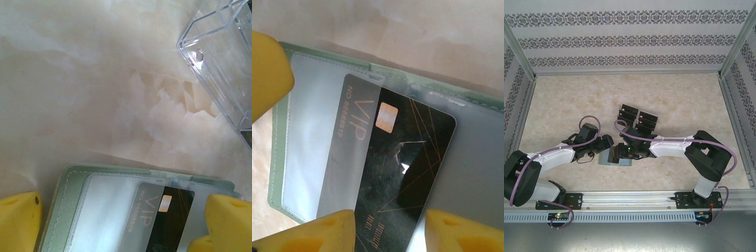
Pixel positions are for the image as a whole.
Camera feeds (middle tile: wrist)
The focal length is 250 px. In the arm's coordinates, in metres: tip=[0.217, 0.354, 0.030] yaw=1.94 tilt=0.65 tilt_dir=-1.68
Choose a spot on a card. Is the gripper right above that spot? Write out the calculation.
Card: pixel (401, 157)
Where the gripper would land: (410, 205)
Offset right in the image ≈ -0.004 m
Offset up in the image ≈ 0.020 m
Image right, in the arm's axes = (cos(yaw), sin(yaw)) = (cos(1.94), sin(1.94)) = (-0.361, 0.933)
Image up, in the arm's axes = (-sin(yaw), cos(yaw)) = (-0.933, -0.361)
Move = offset right × image right + offset up × image up = -0.004 × (-0.361, 0.933) + 0.020 × (-0.933, -0.361) = (-0.017, -0.011) m
Goal = tip + move = (0.217, 0.354) + (-0.017, -0.011) = (0.200, 0.343) m
Length of the move = √((-0.017)² + (-0.011)²) = 0.02025 m
Lined up (within 0.02 m)? 0.02025 ≥ 0.02, so no
